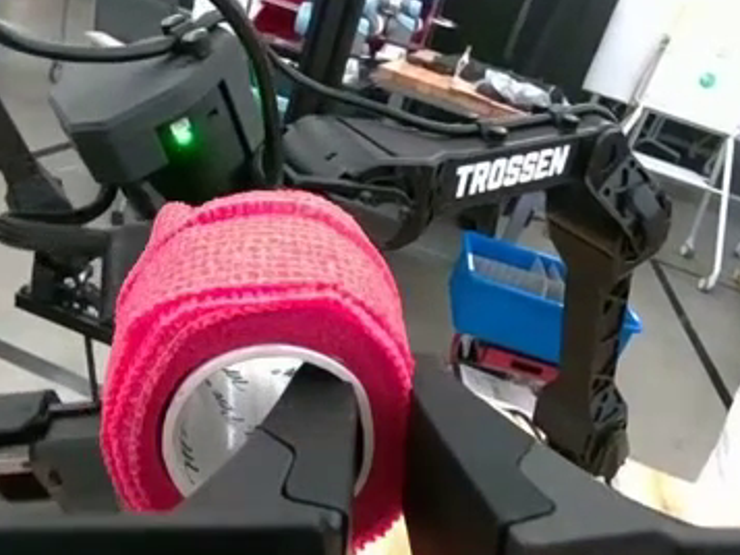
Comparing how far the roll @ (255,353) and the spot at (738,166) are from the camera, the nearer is the roll @ (255,353).
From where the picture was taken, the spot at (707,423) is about 290 cm away.
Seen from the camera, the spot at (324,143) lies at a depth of 33 cm.
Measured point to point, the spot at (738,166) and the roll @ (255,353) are 537 cm apart.
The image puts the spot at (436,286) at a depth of 303 cm.
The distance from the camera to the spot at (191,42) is 26 cm.
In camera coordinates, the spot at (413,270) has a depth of 309 cm.
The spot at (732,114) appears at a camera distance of 432 cm.
